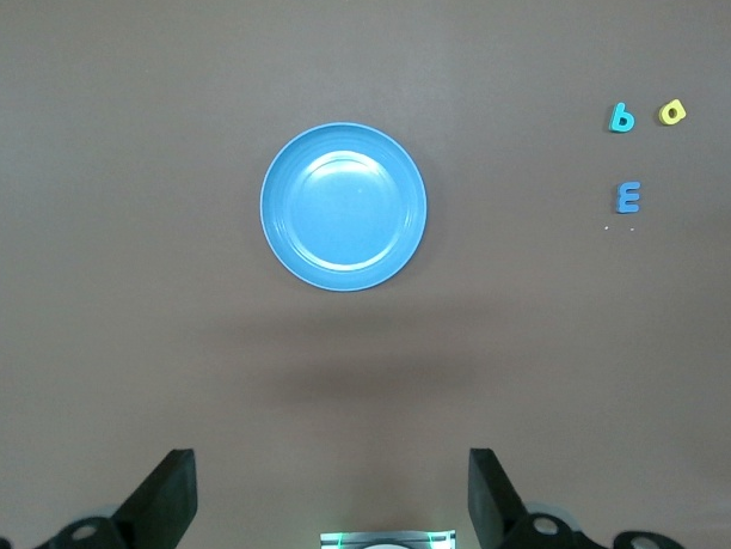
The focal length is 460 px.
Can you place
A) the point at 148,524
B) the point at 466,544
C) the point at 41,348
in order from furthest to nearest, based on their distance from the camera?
the point at 466,544, the point at 41,348, the point at 148,524

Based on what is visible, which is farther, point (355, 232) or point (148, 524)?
point (355, 232)

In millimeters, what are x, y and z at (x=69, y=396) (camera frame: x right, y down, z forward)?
(-402, 166, 618)

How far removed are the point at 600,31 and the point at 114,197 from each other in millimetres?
614

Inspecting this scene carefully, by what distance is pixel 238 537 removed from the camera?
0.654 metres

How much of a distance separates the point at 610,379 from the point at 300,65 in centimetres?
56.0

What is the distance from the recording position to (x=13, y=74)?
21.65 inches

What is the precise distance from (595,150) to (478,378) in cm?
31.9

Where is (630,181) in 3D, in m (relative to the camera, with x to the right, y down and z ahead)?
(0.324, -0.114, 0.566)

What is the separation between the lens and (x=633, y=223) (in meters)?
0.575

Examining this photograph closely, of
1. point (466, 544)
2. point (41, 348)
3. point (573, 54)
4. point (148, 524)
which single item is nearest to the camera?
point (148, 524)

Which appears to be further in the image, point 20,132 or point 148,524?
point 20,132

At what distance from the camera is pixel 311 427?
623mm

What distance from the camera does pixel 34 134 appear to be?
22.09 inches

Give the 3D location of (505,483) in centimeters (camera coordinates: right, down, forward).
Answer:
(3.8, 5.7, 12.4)

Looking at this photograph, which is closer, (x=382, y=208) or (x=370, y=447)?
(x=382, y=208)

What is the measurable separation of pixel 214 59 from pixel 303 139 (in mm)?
143

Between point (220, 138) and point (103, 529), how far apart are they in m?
0.522

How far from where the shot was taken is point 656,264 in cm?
58.4

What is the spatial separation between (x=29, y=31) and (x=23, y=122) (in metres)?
0.103

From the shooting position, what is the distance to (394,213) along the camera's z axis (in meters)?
0.567

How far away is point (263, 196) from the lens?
1.801 feet

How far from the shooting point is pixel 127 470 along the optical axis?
2.089 feet
